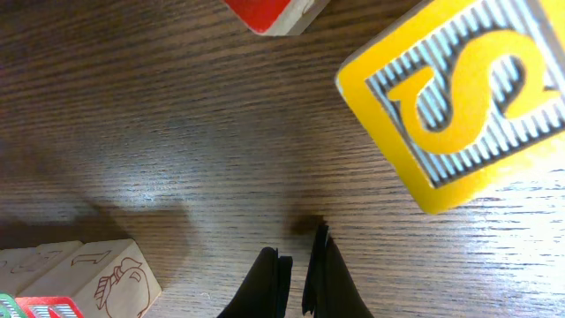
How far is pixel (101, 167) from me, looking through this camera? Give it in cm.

10.9

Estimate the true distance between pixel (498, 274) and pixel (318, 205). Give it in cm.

5.7

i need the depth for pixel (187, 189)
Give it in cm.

10.2

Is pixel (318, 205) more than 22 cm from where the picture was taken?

no

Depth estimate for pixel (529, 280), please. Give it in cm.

8.3

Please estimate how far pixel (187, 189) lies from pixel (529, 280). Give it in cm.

11.1

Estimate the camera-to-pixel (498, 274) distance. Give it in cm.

8.5

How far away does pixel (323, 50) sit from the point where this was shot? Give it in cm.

7.4

